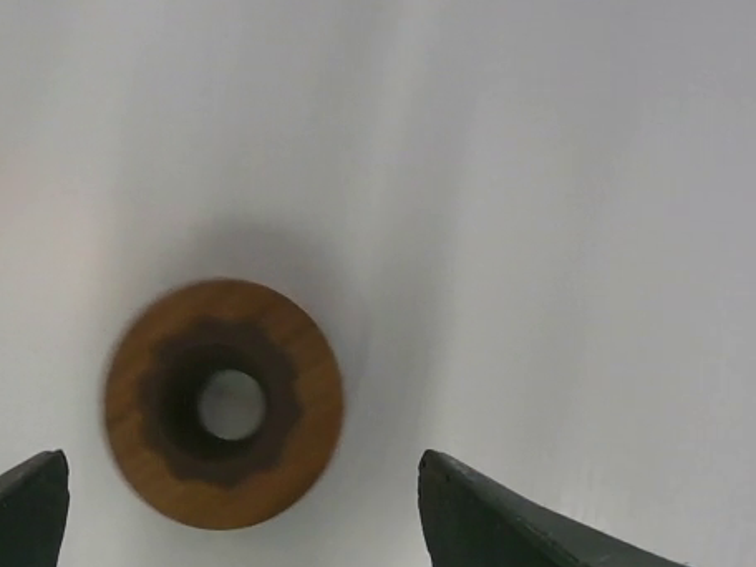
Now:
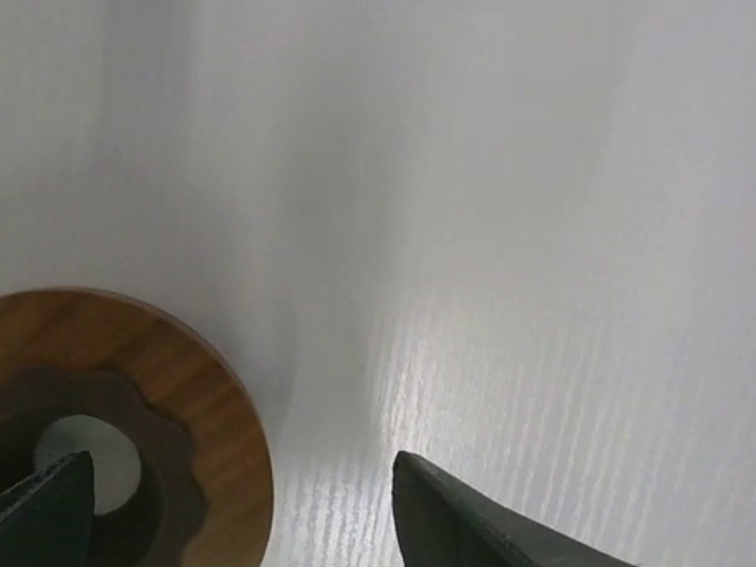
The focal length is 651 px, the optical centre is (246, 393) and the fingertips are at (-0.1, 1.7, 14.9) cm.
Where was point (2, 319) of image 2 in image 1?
[193, 292]
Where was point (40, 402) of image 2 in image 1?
[206, 340]
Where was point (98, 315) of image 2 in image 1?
[246, 293]
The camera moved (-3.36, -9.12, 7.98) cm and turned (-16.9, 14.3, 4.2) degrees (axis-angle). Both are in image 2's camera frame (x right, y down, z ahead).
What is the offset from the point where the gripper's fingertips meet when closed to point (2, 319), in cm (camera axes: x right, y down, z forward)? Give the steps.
In image 1: (193, 292)
Lens distortion: small
With the camera's turn undone = (193, 292) rotated by (16.9, -14.3, -4.2) degrees = (-9, 77)
Parallax in y = 77 − 319 = -242 px
Pixels from centre = 77 − 393 = -316 px
Depth = (focal length × move down − pixels from centre × move ahead) ÷ parallax = (651 × (-9.12) − (-316) × 7.98) ÷ (-242) = (-5937.12 − (-2521.68)) ÷ (-242) = -3415.44 ÷ (-242) = 14.1 cm
Right of the camera = (x − centre x) × depth ÷ focal length = (2 − 246) × 14.1 ÷ 651 = -5.3 cm
Down from the camera = (y − centre y) × depth ÷ focal length = (319 − 393) × 14.1 ÷ 651 = -1.6 cm
Offset = (right, down, depth) − fingertips = (-5.3, -1.6, 14.1) − (-0.1, 1.7, 14.9) = (-5.2, -3.3, -0.8) cm
Between the fingers? no
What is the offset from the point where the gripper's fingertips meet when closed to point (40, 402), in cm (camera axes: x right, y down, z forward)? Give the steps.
In image 1: (206, 340)
Lens distortion: small
With the camera's turn undone = (206, 340) rotated by (16.9, -14.3, -4.2) degrees = (14, 137)
Parallax in y = 137 − 402 = -265 px
Pixels from centre = 137 − 393 = -256 px
Depth = (focal length × move down − pixels from centre × move ahead) ÷ parallax = (651 × (-9.12) − (-256) × 7.98) ÷ (-265) = (-5937.12 − (-2042.88)) ÷ (-265) = -3894.24 ÷ (-265) = 14.7 cm
Right of the camera = (x − centre x) × depth ÷ focal length = (40 − 246) × 14.7 ÷ 651 = -4.7 cm
Down from the camera = (y − centre y) × depth ÷ focal length = (402 − 393) × 14.7 ÷ 651 = 0.2 cm
Offset = (right, down, depth) − fingertips = (-4.7, 0.2, 14.7) − (-0.1, 1.7, 14.9) = (-4.6, -1.5, -0.2) cm
Between the fingers? maybe
